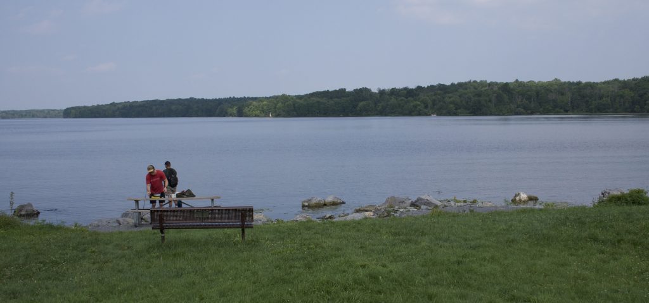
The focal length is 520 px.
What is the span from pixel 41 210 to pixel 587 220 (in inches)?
909

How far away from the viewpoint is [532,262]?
797cm

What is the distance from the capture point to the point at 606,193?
1805cm

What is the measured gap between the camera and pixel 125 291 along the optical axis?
696 cm

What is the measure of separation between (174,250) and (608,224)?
8067mm

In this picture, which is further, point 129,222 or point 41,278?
point 129,222

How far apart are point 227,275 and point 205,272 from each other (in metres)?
0.42

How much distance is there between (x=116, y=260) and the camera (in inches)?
339

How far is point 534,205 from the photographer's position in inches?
813

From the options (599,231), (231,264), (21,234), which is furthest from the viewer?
(21,234)

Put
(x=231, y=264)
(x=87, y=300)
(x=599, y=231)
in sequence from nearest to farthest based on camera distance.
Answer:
(x=87, y=300) < (x=231, y=264) < (x=599, y=231)

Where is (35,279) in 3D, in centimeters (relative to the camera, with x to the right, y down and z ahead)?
(-419, 186, 761)

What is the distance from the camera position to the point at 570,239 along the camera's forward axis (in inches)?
365

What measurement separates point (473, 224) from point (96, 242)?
7.65 m

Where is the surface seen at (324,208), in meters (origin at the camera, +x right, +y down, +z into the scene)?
(0.01, 2.51, 23.06)

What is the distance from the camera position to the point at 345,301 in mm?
6328

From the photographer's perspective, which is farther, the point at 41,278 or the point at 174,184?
the point at 174,184

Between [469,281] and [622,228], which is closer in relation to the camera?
[469,281]

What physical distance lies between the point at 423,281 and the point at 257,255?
289 centimetres

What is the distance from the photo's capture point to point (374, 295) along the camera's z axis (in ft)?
21.4

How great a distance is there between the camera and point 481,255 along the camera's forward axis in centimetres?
836

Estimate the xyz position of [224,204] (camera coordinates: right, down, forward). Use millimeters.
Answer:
(-4887, 2559, 25531)

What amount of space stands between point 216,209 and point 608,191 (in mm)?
14871
